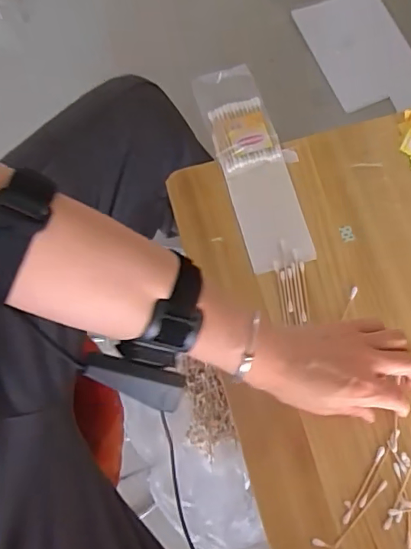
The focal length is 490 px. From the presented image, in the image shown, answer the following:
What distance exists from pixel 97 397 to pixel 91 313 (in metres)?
0.237

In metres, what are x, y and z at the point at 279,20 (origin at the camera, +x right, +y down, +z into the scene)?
(0.204, -0.648, 1.274)

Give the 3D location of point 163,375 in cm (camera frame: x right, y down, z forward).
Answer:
(-2.6, 7.3, 36.0)

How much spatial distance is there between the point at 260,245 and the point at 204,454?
52.2 centimetres

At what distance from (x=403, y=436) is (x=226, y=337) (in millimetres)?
198

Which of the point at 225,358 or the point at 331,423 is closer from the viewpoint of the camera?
the point at 225,358

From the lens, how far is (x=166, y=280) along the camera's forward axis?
337 millimetres

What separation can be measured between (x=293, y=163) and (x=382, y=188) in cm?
9.6

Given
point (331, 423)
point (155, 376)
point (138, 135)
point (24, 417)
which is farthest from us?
point (138, 135)

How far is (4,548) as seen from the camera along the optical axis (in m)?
0.425

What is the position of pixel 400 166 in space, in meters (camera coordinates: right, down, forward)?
(0.206, -0.113, 0.488)

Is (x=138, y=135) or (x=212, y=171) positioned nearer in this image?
(x=212, y=171)

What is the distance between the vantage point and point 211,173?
1.690 feet

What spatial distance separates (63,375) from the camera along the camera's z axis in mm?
489

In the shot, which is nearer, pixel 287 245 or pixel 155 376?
pixel 155 376

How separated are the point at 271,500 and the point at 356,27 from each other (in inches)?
46.39

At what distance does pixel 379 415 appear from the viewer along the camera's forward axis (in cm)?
41.3

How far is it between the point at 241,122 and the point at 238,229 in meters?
0.118

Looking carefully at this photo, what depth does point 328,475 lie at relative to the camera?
0.409m

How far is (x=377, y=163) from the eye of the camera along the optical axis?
0.493 m

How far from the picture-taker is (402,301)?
1.475 feet

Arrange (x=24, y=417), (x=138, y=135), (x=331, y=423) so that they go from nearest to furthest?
(x=331, y=423)
(x=24, y=417)
(x=138, y=135)

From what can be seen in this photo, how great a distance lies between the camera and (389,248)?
46.5 centimetres
